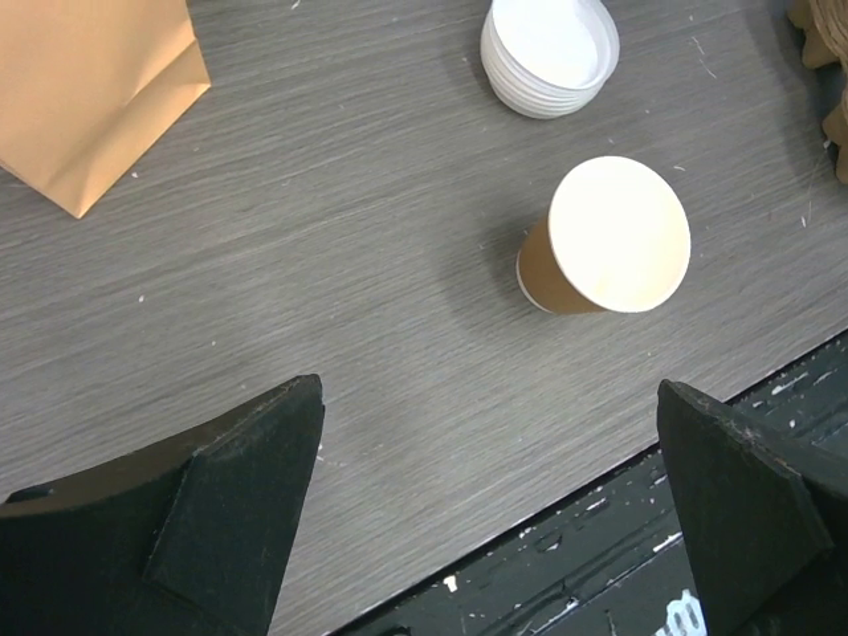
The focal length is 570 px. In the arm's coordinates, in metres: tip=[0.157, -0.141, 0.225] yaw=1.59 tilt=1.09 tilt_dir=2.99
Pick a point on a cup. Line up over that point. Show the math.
Cup: at (604, 248)
Where the gripper would land: (386, 414)
Gap right in the image ≈ 0.102 m
Gap up in the image ≈ 0.086 m
Image right, in the arm's axes = (cos(yaw), sin(yaw)) = (cos(1.59), sin(1.59)) = (-0.019, 1.000)
Image up, in the arm's axes = (-sin(yaw), cos(yaw)) = (-1.000, -0.019)
Move = gap right · image right + gap up · image up = 0.102 · (-0.019, 1.000) + 0.086 · (-1.000, -0.019) = (-0.088, 0.100) m
Goal = tip + move = (0.157, -0.141) + (-0.088, 0.100) = (0.069, -0.041) m
Distance to move = √((-0.088)² + 0.100²) = 0.133 m
Lined up before the move (within 0.02 m)? 0.133 ≥ 0.02, so no
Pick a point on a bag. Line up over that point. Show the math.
Bag: at (70, 76)
Where the gripper would land: (386, 414)
Gap right in the image ≈ -0.149 m
Gap up in the image ≈ 0.138 m
Image right, in the arm's axes = (cos(yaw), sin(yaw)) = (cos(1.59), sin(1.59)) = (-0.019, 1.000)
Image up, in the arm's axes = (-sin(yaw), cos(yaw)) = (-1.000, -0.019)
Move = gap right · image right + gap up · image up = -0.149 · (-0.019, 1.000) + 0.138 · (-1.000, -0.019) = (-0.135, -0.152) m
Goal = tip + move = (0.157, -0.141) + (-0.135, -0.152) = (0.022, -0.293) m
Distance to move = √((-0.135)² + (-0.152)²) = 0.203 m
Lined up before the move (within 0.02 m)? 0.203 ≥ 0.02, so no
